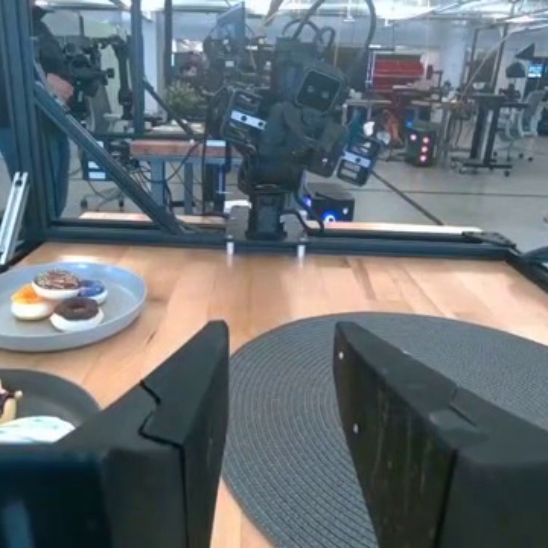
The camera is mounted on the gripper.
Q1. Suppose you drive the end effector forward by 20 cm. Would you still come up short of the grey plate located at (x=8, y=334)? Return a boolean.
A1. true

Q2. gripper to the grey plate located at (x=8, y=334): go left or go right?
A2. left

Q3. What's the left-right separation from the fingertips to the small donut located at (x=55, y=282)? No need to be exact.
A3. 19 cm left

Q4. Distance the end effector must still advance to draw even with the small donut located at (x=55, y=282)? No need to be exact.
A4. about 38 cm

